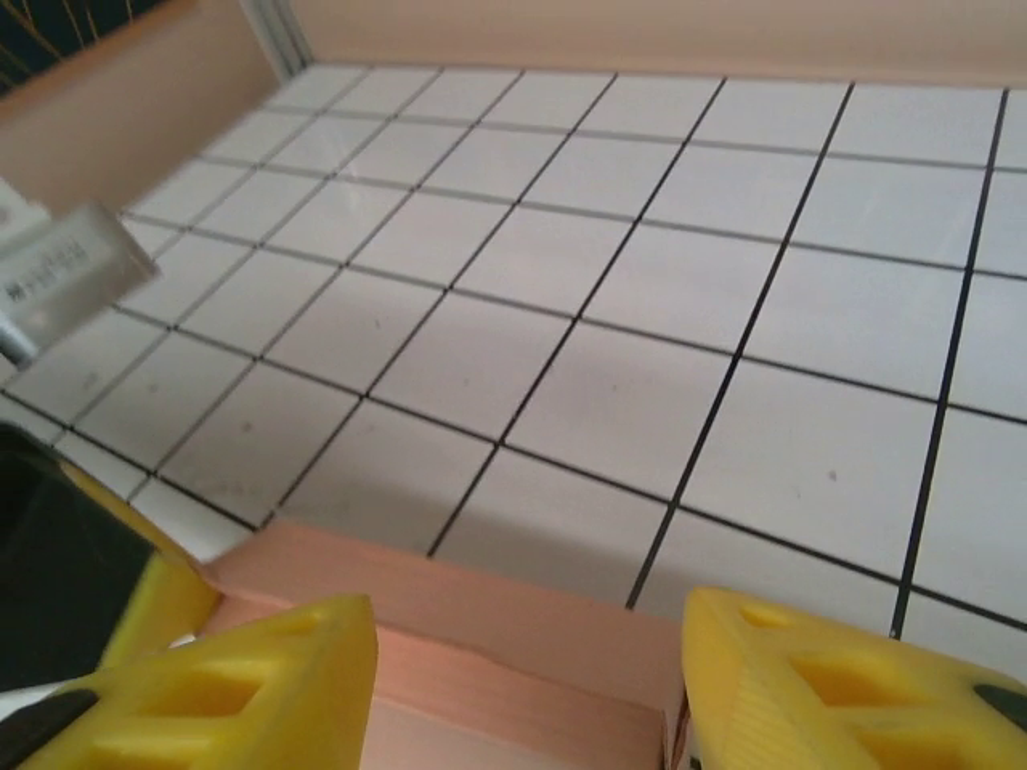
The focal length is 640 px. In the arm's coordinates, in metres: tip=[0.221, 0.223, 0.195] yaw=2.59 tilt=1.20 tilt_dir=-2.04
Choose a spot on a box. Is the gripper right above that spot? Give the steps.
Box: pixel (504, 674)
Going straight down, the gripper lands: below the image
Gap right in the image ~ -0.023 m
Gap up in the image ~ 0.020 m
Image right, in the arm's axes = (cos(yaw), sin(yaw)) = (cos(2.59), sin(2.59)) = (-0.852, 0.524)
Image up, in the arm's axes = (-sin(yaw), cos(yaw)) = (-0.524, -0.852)
Move = gap right * image right + gap up * image up = -0.023 * (-0.852, 0.524) + 0.020 * (-0.524, -0.852) = (0.009, -0.029) m
Target = tip + move = (0.221, 0.223) + (0.009, -0.029) = (0.230, 0.194) m
Distance to move = sqrt(0.009**2 + (-0.029)**2) = 0.030 m
Lined up (within 0.02 m)? 0.030 >= 0.02, so no
